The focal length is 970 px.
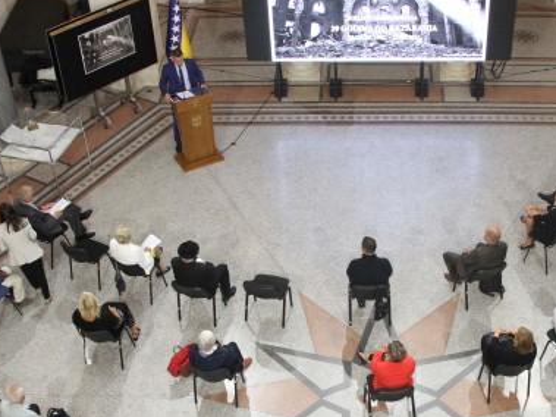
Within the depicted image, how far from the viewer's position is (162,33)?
15.1 meters

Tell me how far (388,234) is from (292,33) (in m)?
3.38

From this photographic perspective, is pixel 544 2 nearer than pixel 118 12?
No

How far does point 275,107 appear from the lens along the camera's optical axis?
45.1ft

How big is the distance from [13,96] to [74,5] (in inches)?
84.7

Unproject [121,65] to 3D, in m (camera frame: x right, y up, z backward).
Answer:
(-2.06, 1.88, -13.15)

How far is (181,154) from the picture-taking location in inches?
502

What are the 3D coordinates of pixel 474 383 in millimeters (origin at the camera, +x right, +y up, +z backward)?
(1926, -1719, -9313)

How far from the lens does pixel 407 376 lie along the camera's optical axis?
8.36 meters

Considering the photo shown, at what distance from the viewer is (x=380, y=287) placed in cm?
956

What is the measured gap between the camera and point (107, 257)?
1121cm

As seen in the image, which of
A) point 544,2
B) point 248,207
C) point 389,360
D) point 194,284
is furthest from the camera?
point 544,2

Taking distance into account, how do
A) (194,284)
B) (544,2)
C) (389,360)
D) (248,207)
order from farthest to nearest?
(544,2) → (248,207) → (194,284) → (389,360)

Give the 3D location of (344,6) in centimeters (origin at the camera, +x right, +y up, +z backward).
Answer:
(88, 265, -1286)

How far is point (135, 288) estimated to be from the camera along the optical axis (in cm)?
1079

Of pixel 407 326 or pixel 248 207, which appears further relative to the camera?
pixel 248 207

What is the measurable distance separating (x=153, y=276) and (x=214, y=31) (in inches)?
235

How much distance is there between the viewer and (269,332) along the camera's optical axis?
10075 mm

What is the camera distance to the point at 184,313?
409 inches

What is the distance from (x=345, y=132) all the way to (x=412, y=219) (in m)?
2.16

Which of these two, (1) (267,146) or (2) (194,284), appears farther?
(1) (267,146)

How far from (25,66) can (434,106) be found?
18.9ft

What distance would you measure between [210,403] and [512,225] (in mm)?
4262
